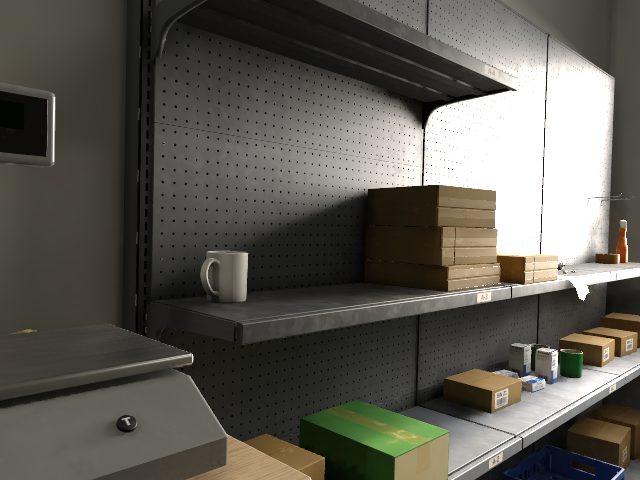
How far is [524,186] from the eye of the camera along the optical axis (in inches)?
84.31

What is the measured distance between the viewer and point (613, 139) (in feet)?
9.92

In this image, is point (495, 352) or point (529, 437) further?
point (495, 352)

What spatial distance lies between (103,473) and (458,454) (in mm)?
1054

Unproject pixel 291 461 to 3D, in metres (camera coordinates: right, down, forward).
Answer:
(-0.054, 0.423, 1.005)

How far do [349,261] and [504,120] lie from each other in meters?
1.00

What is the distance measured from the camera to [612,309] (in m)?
3.03

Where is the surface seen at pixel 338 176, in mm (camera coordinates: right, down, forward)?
(48, -165, 1370)

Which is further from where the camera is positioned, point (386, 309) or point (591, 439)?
point (591, 439)

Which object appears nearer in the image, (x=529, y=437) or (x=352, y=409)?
(x=352, y=409)

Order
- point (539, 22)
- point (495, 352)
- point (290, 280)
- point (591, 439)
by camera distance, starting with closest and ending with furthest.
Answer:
1. point (290, 280)
2. point (495, 352)
3. point (591, 439)
4. point (539, 22)

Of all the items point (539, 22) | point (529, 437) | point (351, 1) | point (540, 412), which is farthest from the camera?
point (539, 22)

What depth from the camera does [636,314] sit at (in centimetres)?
294.1

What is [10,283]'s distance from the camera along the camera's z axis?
91.1cm

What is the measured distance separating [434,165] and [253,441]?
3.325 ft

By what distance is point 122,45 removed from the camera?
103.4 cm

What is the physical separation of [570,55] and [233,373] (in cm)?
217.8

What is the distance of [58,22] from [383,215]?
0.85 metres

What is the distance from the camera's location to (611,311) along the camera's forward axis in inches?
119.35

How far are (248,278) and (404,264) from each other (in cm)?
41.5

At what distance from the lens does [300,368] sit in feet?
4.26

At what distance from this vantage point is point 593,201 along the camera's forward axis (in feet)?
8.90

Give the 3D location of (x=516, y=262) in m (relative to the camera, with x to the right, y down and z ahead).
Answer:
(0.562, 0.064, 1.507)
